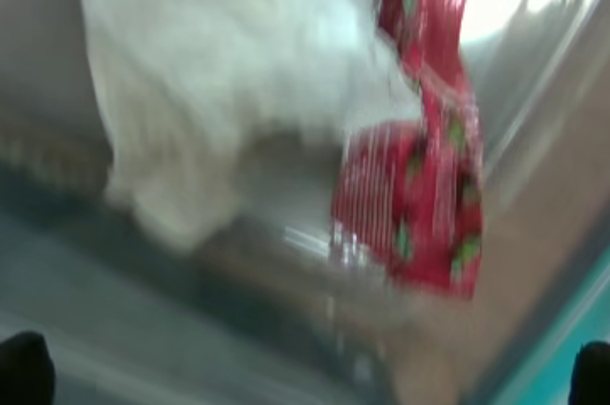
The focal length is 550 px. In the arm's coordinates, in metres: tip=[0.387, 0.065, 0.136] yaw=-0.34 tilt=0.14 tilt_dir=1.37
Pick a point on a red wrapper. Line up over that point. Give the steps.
Red wrapper: at (408, 191)
Spot straight below the gripper: (318, 146)
Gap right in the picture ≈ 0.033 m
Gap up in the picture ≈ -0.005 m
Picture right, in the arm's axes = (cos(yaw), sin(yaw)) = (cos(-0.34), sin(-0.34)) = (0.943, -0.333)
Picture up, in the arm's axes = (-sin(yaw), cos(yaw)) = (0.333, 0.943)
Move = gap right × picture right + gap up × picture up = 0.033 × (0.943, -0.333) + (-0.005) × (0.333, 0.943) = (0.029, -0.016) m
Target = tip + move = (0.387, 0.065) + (0.029, -0.016) = (0.416, 0.049) m
Length of the move = √(0.029² + (-0.016)²) = 0.033 m
Lined up already (within 0.02 m)? 0.033 ≥ 0.02, so no
